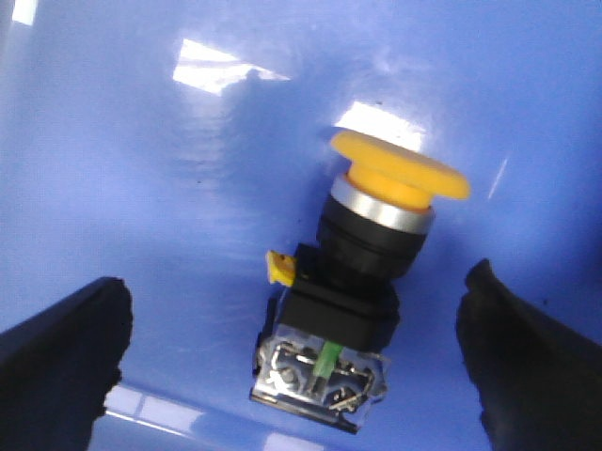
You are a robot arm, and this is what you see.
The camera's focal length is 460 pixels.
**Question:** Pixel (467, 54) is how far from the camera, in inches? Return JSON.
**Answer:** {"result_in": 5.3}

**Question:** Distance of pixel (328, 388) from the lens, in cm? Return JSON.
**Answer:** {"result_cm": 12.8}

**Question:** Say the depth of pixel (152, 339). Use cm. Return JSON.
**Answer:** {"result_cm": 15.4}

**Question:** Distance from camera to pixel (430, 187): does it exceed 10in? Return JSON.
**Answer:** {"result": false}

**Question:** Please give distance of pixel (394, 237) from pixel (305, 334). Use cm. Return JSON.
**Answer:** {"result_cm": 3.6}

